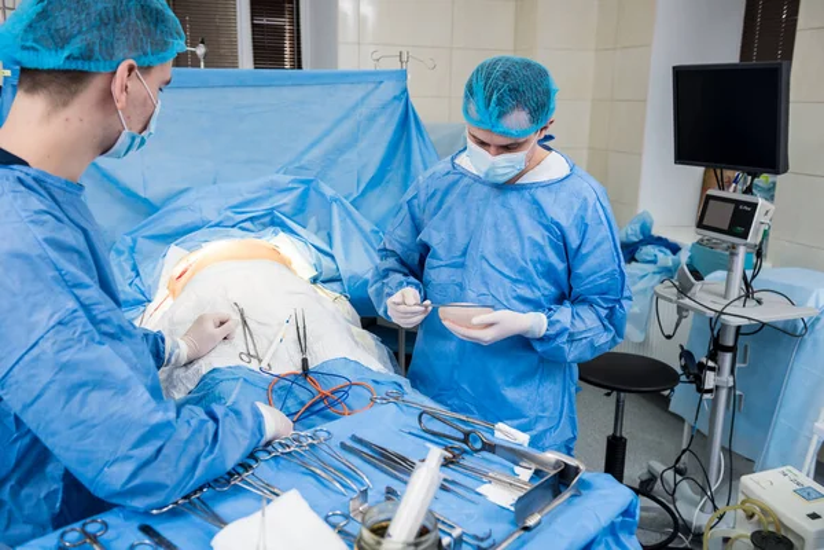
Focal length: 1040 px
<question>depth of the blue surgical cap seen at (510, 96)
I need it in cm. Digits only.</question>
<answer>214</answer>
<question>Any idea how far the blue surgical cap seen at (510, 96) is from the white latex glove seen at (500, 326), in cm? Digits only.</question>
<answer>47</answer>
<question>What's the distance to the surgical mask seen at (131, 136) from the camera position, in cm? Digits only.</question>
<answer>167</answer>
